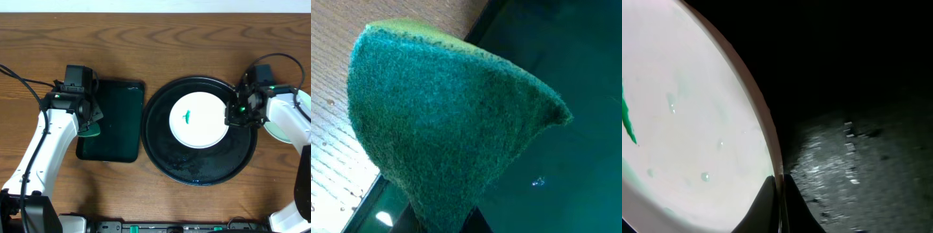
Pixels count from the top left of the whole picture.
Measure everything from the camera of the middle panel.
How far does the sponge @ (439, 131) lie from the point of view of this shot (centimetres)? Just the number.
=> 7
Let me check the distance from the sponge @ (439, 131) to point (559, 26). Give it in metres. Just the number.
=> 0.14
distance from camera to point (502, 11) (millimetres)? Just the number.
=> 184
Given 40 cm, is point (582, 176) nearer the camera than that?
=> Yes
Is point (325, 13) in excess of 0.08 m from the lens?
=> Yes
